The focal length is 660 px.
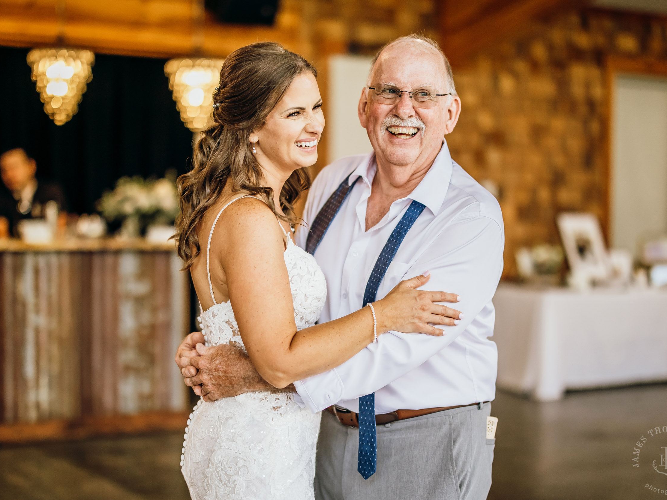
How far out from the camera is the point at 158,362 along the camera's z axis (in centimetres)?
475

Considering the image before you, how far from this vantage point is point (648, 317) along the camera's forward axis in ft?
18.8

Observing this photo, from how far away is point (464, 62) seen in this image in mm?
6934

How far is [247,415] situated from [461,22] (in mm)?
5745

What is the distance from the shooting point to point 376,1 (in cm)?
683

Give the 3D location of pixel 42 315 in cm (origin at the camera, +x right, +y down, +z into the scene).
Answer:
(-200, 45, 453)

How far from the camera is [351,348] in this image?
1.57 metres

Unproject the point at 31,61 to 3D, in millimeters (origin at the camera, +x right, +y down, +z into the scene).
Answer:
(-2438, -1527, 5320)

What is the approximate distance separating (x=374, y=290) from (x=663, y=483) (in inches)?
116

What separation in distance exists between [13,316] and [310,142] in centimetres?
349

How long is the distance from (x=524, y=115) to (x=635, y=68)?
1627mm

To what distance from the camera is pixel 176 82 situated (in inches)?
215

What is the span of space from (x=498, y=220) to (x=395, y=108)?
1.45 ft

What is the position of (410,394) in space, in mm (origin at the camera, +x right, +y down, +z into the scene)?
(207, 388, 1767)

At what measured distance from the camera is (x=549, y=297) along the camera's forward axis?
209 inches

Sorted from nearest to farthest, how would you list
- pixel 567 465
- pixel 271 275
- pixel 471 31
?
pixel 271 275
pixel 567 465
pixel 471 31

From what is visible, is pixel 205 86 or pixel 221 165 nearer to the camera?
pixel 221 165

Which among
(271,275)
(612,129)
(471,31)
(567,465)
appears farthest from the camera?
(612,129)

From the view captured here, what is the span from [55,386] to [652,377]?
16.1 feet

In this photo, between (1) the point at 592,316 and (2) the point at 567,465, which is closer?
(2) the point at 567,465

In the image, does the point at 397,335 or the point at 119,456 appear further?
the point at 119,456

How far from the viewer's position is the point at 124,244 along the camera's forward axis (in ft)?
15.7

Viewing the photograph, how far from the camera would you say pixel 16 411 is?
14.7ft
